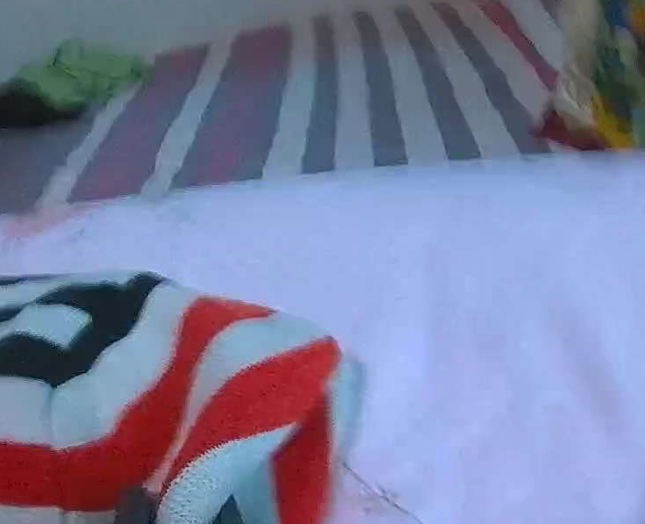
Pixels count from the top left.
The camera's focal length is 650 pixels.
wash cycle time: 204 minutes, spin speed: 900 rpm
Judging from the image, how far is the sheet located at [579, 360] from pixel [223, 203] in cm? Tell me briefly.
Approximately 19.5 cm.
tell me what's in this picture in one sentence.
a knitted cloth with red, black and pale stripes lies on a plain white surface, with a striped fabric behind it and a crumpled green item and something multicoloured near the top corners.
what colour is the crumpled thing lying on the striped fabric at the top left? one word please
green
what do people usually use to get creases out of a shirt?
an iron
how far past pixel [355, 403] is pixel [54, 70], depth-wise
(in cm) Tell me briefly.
Around 111.0 cm, I think.
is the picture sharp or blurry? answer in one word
blurry
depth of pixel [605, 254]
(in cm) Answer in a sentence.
The camera is 26.1 cm from pixel [605, 254].
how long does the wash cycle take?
204 minutes
